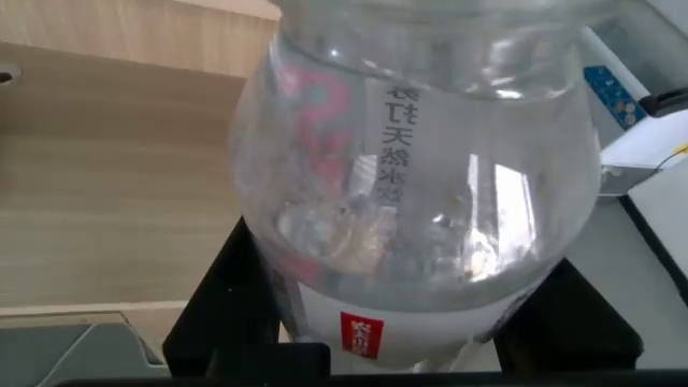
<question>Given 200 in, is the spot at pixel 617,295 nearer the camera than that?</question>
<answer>Yes.</answer>
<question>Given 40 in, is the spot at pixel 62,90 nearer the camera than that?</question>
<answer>Yes.</answer>
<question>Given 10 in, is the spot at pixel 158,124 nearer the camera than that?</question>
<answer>No.</answer>
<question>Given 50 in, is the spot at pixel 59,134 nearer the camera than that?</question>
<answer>Yes.</answer>
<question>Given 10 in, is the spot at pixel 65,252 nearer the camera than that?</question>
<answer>No.</answer>
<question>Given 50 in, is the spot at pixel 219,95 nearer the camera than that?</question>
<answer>Yes.</answer>
